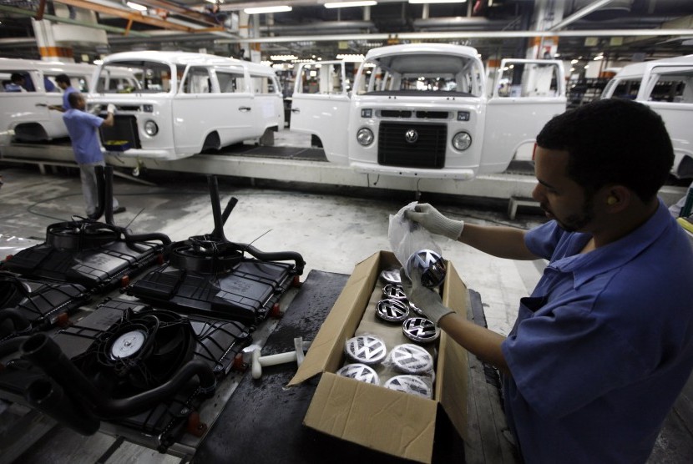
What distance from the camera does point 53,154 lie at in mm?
6859

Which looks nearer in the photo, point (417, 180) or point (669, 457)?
point (669, 457)

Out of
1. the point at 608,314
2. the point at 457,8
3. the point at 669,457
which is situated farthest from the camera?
the point at 457,8

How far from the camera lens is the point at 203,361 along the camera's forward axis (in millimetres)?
1399

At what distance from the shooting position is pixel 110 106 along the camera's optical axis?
5062mm

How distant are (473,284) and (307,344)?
2.20 m

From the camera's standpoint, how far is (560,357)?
929 mm

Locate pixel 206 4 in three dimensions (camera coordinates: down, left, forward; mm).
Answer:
(-6507, 4000, 10438)

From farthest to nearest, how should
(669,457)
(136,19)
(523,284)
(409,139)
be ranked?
(136,19)
(409,139)
(523,284)
(669,457)

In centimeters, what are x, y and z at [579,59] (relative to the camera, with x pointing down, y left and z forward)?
(-826, -1114, 1748)

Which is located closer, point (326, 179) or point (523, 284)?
point (523, 284)

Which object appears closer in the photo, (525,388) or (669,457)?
(525,388)

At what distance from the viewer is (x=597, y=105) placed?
94 cm

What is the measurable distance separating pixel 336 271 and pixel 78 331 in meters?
2.20

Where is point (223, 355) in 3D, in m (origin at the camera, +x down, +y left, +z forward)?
(0.55, 0.55, 1.64)

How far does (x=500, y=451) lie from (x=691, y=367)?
654 mm

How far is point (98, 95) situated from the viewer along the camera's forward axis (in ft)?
17.4

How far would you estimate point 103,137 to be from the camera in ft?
17.3

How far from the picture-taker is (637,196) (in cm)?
92

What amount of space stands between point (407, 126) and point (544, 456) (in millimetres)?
3493

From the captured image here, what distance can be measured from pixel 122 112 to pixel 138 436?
5.17 metres

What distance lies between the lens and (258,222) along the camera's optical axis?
4828mm

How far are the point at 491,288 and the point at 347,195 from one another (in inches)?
131
